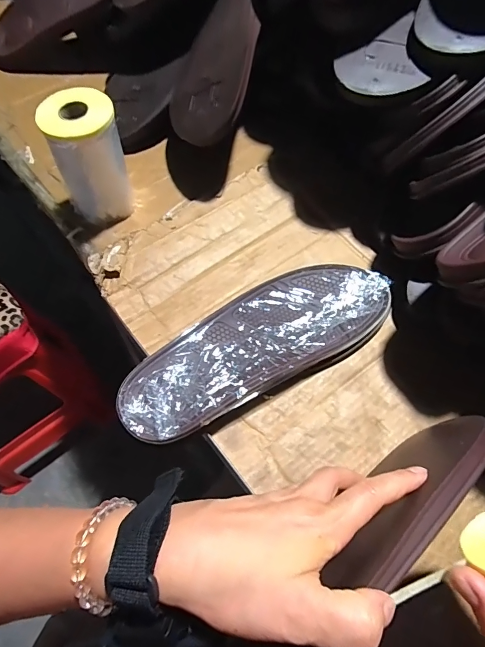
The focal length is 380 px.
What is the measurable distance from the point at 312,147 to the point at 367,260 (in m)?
0.21

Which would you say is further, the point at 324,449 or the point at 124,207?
the point at 124,207

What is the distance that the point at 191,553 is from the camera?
176mm

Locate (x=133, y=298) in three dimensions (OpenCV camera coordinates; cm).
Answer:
(-11.4, -2.4, 38.9)

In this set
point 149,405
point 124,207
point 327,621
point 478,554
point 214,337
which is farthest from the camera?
point 124,207

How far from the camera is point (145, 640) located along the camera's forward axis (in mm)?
189

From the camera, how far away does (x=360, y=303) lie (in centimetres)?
37.5

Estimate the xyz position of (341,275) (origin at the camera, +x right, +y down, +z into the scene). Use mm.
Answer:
(98, -45, 390)

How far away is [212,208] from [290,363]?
208 mm

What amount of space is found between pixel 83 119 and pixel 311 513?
1.201 feet

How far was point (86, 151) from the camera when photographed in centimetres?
35.2

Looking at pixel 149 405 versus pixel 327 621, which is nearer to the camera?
pixel 327 621

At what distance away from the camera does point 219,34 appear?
1.445 ft

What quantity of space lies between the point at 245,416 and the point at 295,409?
0.05 m

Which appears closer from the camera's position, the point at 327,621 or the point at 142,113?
the point at 327,621

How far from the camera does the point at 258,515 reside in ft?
0.65

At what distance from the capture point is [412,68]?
0.35m

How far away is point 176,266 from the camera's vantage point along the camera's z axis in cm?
40.6

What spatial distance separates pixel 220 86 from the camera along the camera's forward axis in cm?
39.2

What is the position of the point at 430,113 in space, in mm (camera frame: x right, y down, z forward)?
(165, -183, 364)

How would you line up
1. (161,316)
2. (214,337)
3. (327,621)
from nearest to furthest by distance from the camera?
(327,621)
(214,337)
(161,316)

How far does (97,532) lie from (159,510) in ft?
0.12

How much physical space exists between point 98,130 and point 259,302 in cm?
20.9
